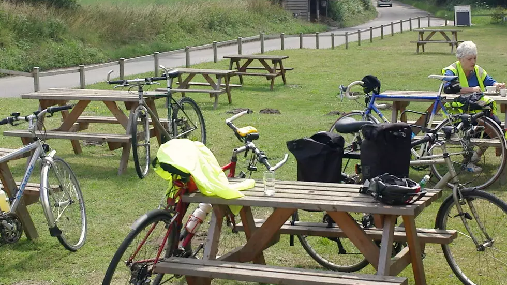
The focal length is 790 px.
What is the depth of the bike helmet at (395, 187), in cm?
457.8
